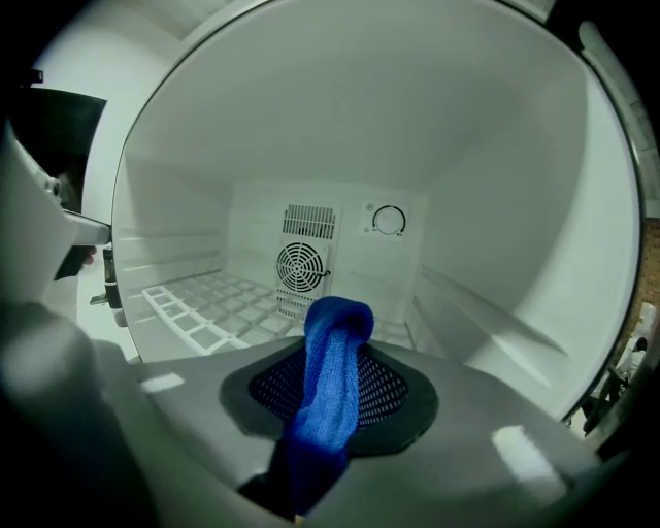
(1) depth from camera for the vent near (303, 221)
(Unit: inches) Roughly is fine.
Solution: 10 inches
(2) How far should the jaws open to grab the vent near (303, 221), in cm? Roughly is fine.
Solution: 5 centimetres
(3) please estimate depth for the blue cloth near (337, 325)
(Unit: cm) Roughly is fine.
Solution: 9 centimetres
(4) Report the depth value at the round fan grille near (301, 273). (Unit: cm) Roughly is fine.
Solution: 24 centimetres
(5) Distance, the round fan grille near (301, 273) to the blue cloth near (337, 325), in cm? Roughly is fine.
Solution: 16 centimetres
